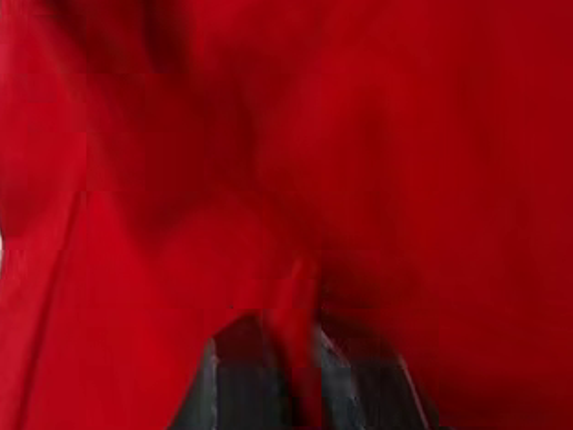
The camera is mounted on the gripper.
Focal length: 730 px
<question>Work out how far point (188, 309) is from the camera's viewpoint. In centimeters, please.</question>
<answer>11 centimeters.</answer>
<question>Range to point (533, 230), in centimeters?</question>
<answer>9 centimeters.</answer>
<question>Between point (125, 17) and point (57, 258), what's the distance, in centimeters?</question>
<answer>5 centimeters.</answer>
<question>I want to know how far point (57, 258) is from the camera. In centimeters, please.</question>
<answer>15 centimeters.</answer>
